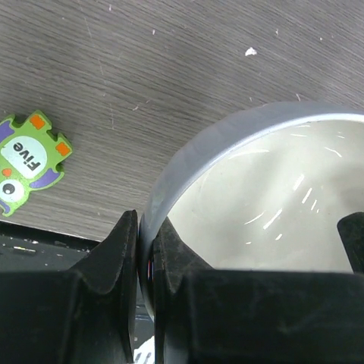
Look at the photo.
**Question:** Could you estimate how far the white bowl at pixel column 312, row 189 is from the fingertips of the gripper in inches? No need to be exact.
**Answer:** about 4 in

